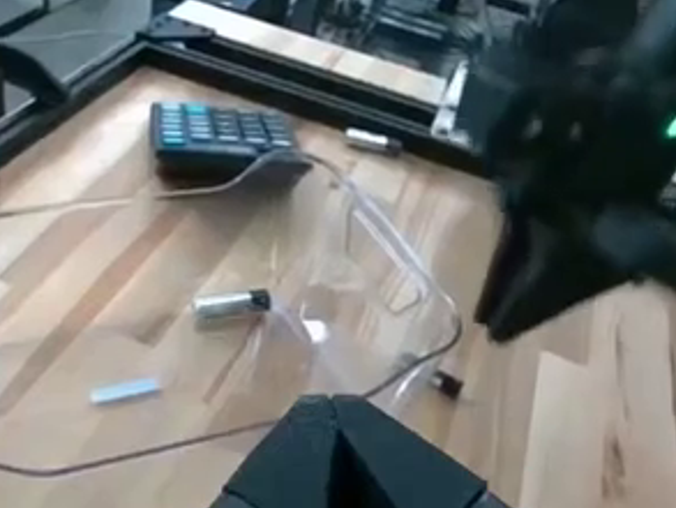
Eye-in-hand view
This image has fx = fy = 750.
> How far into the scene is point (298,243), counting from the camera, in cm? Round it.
Estimated at 56 cm.
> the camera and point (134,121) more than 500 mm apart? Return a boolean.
True
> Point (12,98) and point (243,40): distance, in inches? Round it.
Around 11 in, point to point.
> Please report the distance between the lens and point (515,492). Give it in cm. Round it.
Estimated at 42 cm.
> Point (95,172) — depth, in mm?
The camera is 569 mm from point (95,172).
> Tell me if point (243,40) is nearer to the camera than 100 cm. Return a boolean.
True
